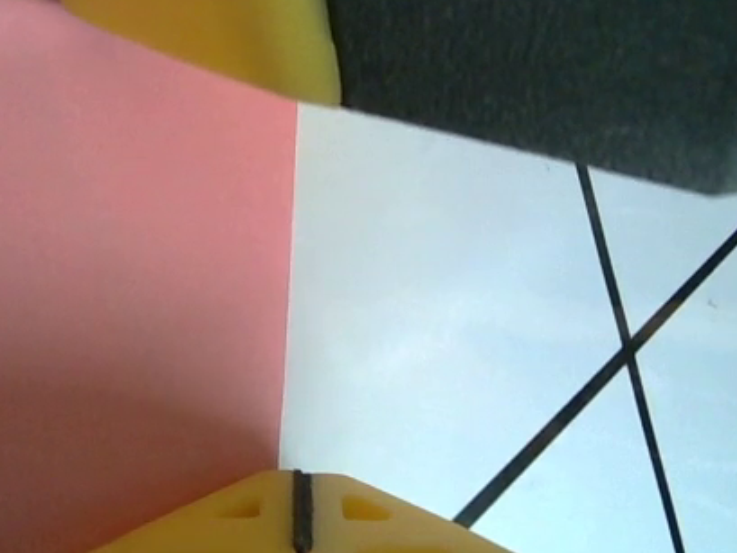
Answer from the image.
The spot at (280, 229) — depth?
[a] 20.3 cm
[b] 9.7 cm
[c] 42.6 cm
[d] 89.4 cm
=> [b] 9.7 cm
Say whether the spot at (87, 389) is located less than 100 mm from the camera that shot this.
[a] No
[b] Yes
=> [b] Yes
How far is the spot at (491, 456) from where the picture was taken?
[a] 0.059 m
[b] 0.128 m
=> [b] 0.128 m
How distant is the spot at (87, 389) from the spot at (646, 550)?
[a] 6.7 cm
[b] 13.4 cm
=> [b] 13.4 cm
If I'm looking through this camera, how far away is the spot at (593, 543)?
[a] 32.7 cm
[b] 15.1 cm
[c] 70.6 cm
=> [b] 15.1 cm
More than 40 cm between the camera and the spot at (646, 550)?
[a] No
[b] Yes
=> [a] No
